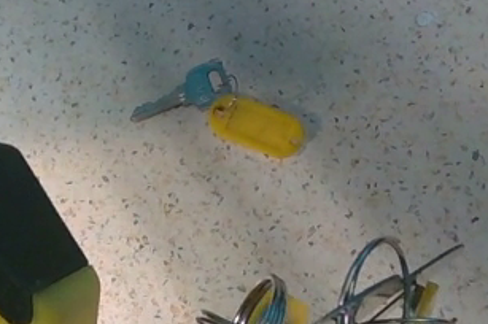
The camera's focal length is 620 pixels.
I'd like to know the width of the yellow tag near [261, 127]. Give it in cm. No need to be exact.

Best guess: 2cm.

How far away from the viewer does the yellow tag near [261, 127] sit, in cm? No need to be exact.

Somewhere near 30cm.

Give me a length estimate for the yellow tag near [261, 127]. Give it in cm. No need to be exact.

It's about 5cm long.

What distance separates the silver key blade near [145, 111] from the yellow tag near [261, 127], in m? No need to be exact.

roughly 0.06m

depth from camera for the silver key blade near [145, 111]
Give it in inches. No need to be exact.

I'd say 13in.

